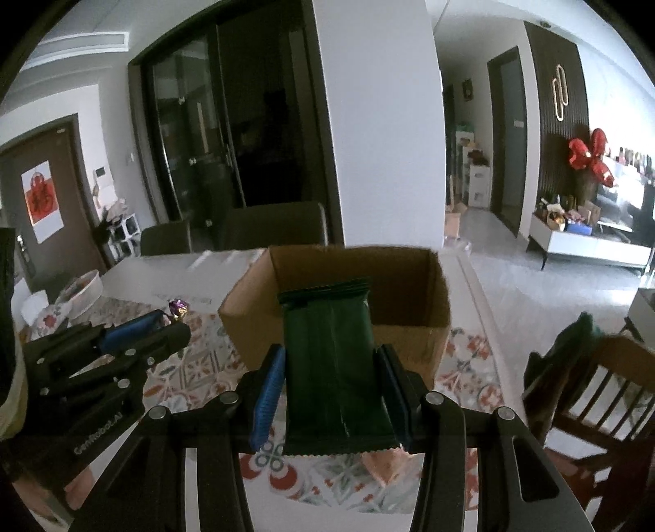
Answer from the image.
which one is more distant the cardboard box at (409,278) or the dark green snack packet at (332,360) the cardboard box
which one is more distant the point at (404,364) or the candy at (178,307) the point at (404,364)
which one is more distant the orange snack wrapper at (387,463) or the point at (486,314) the point at (486,314)
which one is more distant the point at (262,357) or the point at (448,364) the point at (448,364)
which one is more distant the point at (308,391) or the point at (425,312) the point at (425,312)
So is the point at (194,238) further from the camera than 100 centimetres, would you say? yes
Estimate the true distance between the dark green snack packet at (332,360) and the cardboard box at (409,278). No need to be exact. Don't use digits. twenty-four centimetres
In the actual world, the point at (262,357) is how far from the orange snack wrapper at (387,463)? No need to be exact. Don't use digits. eighteen centimetres
